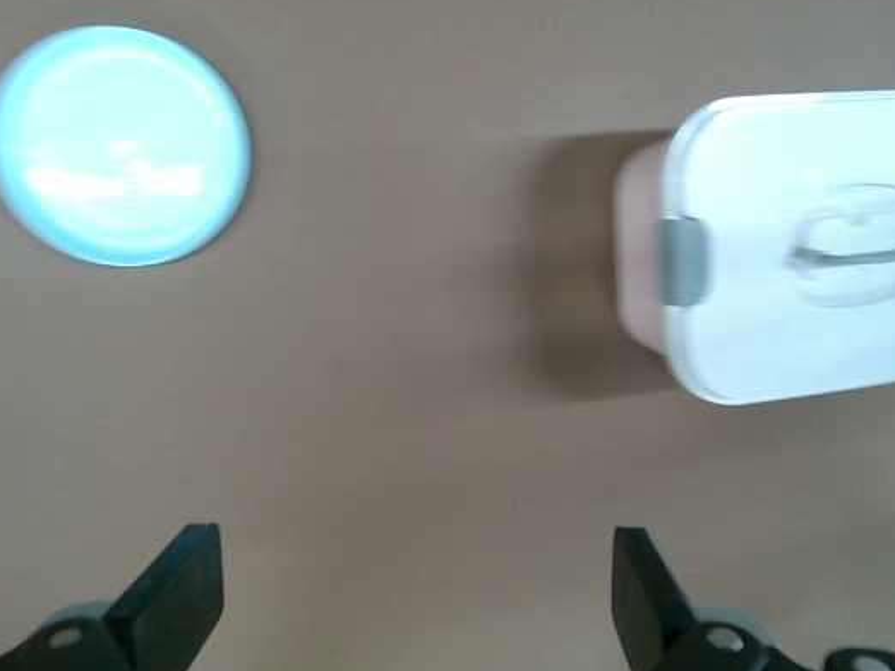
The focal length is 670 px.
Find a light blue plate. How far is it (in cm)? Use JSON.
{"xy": [115, 132], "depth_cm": 52.9}
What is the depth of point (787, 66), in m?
0.666
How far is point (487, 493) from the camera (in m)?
0.652
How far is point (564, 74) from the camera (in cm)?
61.4
